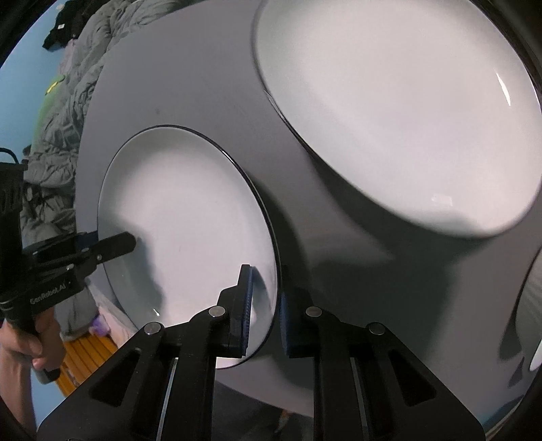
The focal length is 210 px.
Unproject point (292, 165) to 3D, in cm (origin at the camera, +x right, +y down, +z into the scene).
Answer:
(1.5, -2.7, 10.3)

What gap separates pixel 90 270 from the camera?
0.400ft

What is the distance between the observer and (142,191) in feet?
0.447

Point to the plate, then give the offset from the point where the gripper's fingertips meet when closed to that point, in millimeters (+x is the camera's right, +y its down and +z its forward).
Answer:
[190, 221], offset (-46, -35, -4)

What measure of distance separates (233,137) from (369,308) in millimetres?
123

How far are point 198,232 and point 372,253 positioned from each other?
99mm

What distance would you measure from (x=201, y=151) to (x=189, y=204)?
3.7 centimetres

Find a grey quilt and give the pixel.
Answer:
(68, 112)

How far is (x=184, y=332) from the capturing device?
6.4 centimetres

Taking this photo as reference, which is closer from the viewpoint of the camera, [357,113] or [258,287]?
[357,113]

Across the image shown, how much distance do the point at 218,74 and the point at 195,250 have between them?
11.6cm

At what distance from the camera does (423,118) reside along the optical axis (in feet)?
0.218

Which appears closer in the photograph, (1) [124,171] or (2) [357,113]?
(2) [357,113]

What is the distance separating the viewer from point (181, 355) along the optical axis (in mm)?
50

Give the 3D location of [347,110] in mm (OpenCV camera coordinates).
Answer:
(39, -50, 82)

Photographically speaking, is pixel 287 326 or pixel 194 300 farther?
pixel 194 300

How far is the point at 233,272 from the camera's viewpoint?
0.118 meters

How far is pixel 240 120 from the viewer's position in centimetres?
11.0

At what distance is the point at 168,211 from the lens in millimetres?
132
